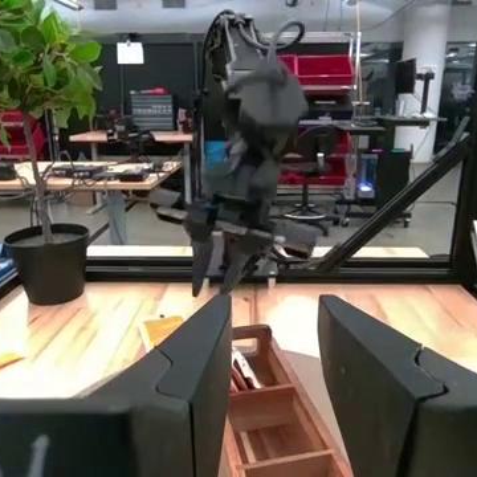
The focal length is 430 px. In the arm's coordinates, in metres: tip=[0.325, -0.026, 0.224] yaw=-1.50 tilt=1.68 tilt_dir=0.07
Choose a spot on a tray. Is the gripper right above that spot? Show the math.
Tray: pixel (280, 444)
Where the gripper would land: below the picture
Error right in the picture ≈ 0.030 m
Error up in the picture ≈ 0.208 m
Picture right, in the arm's axes = (cos(yaw), sin(yaw)) = (cos(-1.50), sin(-1.50)) = (0.071, -0.997)
Picture up, in the arm's axes = (-sin(yaw), cos(yaw)) = (0.997, 0.071)
Move = error right * picture right + error up * picture up = 0.030 * (0.071, -0.997) + 0.208 * (0.997, 0.071) = (0.210, -0.015) m
Goal = tip + move = (0.325, -0.026) + (0.210, -0.015) = (0.535, -0.041) m
Length of the move = sqrt(0.210^2 + (-0.015)^2) = 0.211 m
Lined up (within 0.02 m)? 0.211 >= 0.02, so no
